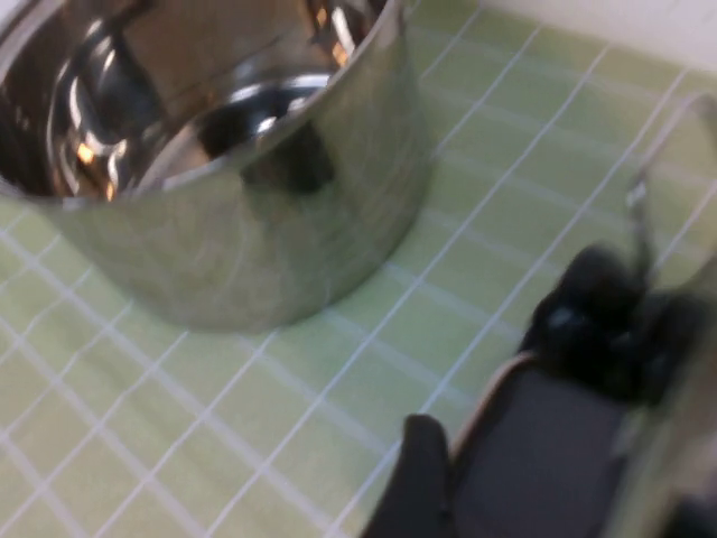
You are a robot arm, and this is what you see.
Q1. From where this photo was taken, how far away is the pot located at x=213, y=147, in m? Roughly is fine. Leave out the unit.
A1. 0.45

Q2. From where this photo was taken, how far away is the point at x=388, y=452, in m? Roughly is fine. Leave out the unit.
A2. 0.31

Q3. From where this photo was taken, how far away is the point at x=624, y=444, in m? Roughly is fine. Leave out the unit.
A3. 0.28

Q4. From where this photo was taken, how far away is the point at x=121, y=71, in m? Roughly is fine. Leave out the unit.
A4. 0.42

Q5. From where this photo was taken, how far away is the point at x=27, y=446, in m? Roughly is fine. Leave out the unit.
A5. 0.38

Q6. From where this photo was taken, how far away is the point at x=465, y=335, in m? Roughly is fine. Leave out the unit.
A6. 0.33

